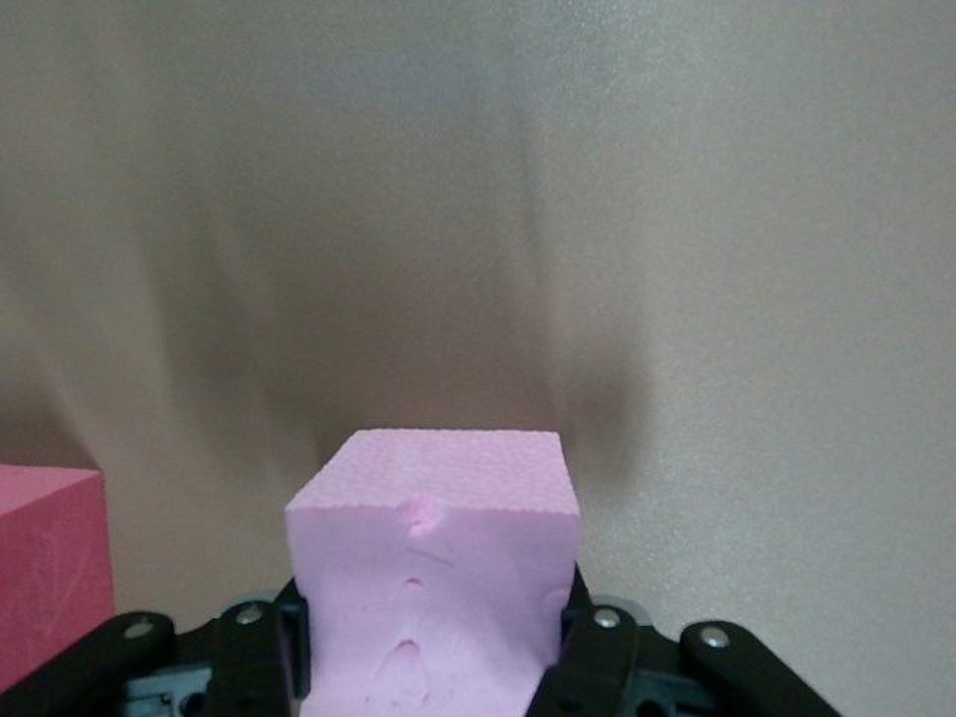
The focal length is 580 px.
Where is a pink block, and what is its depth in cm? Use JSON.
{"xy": [433, 538], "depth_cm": 11.2}
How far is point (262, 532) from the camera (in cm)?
18.6
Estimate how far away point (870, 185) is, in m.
0.150
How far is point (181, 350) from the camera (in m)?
0.180
